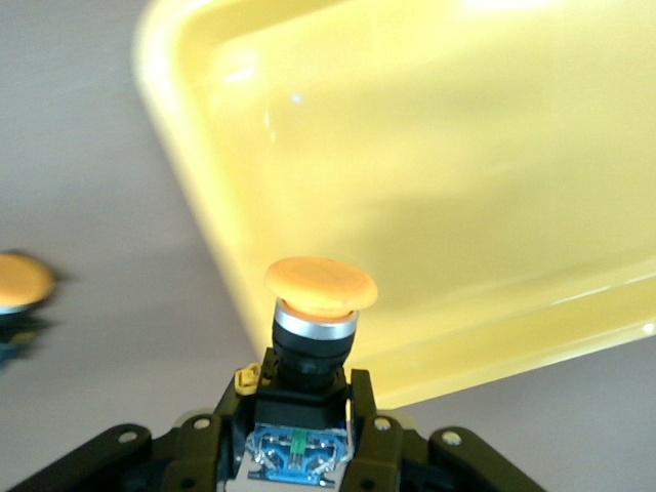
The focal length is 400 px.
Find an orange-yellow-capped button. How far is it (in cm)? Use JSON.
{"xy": [322, 287], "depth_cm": 13.4}
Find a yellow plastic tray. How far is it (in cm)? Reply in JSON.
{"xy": [458, 149], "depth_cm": 23.3}
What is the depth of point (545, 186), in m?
0.245
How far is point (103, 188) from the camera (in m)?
0.227
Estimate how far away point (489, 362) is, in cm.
26.1
